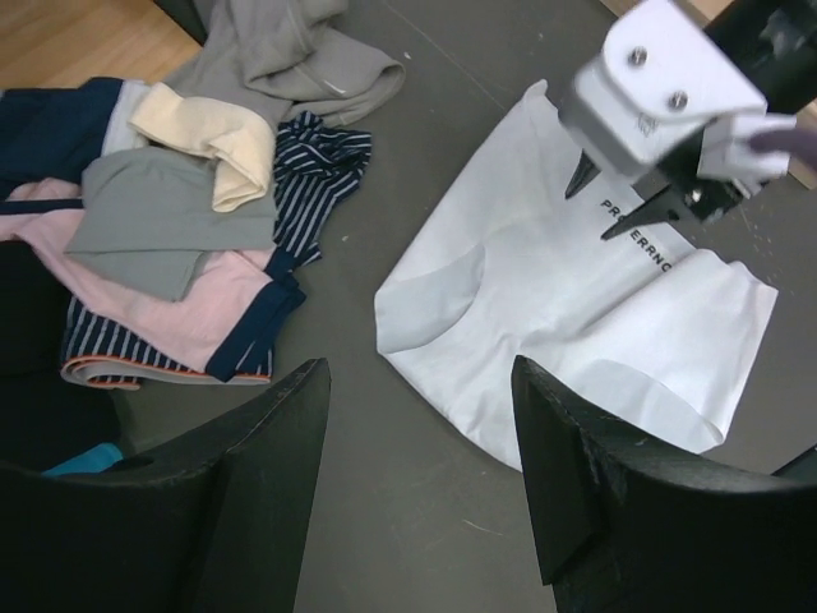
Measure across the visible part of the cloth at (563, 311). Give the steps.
Real size ≈ 25.7 cm
Edge pixels: (440, 202), (712, 445)
Apparent size = √((712 - 440)² + (445 - 202)²) = 365 px
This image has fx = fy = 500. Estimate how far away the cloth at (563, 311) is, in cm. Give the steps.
Depth = focal length · real size / apparent size = 500 · 25.7 / 365 = 35.2 cm
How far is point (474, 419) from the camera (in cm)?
32.7
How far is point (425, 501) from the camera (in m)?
0.319
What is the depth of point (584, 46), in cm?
40.8
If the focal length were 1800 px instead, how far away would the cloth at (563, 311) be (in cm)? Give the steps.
Depth = focal length · real size / apparent size = 1800 · 25.7 / 365 = 126.7 cm
